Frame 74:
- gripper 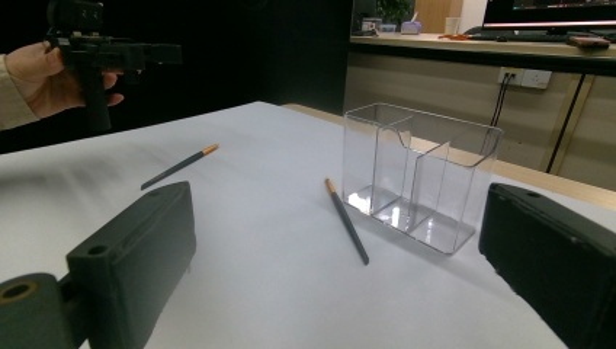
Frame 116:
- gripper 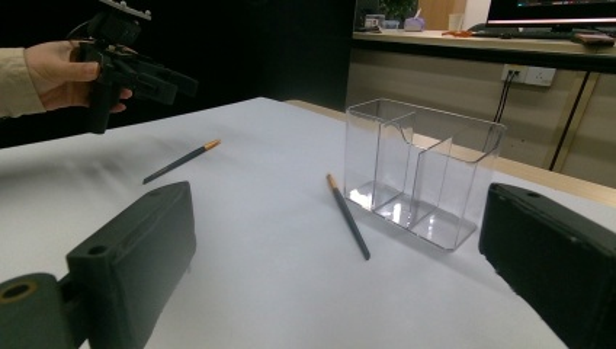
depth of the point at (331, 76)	140.3 centimeters
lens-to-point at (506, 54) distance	97.6 centimeters
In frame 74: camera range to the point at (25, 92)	34.0 centimeters
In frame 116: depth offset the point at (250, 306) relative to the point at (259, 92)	-90.7 centimeters
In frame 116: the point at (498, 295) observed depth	23.2 centimeters
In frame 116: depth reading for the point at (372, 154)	30.0 centimeters
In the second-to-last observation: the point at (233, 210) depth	34.3 centimeters
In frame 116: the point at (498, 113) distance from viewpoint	135.6 centimeters
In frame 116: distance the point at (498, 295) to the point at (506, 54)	100.1 centimeters
